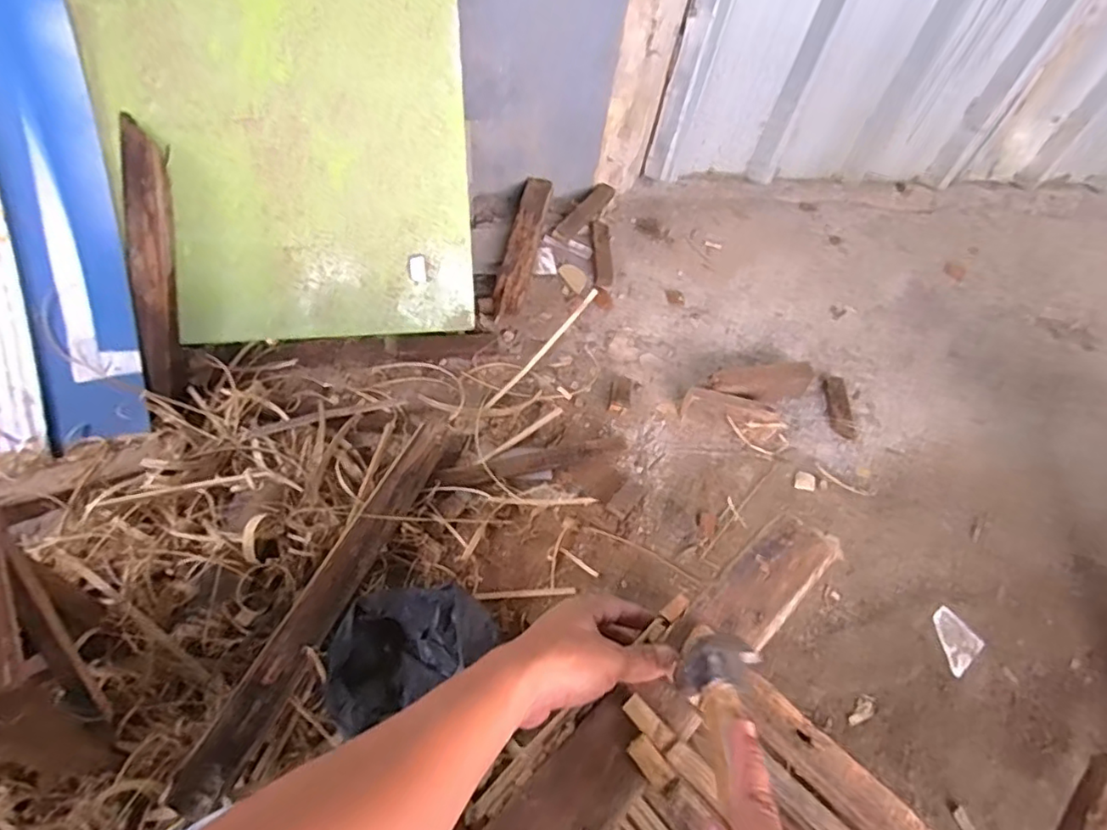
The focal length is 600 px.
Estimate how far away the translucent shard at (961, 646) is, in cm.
87.4
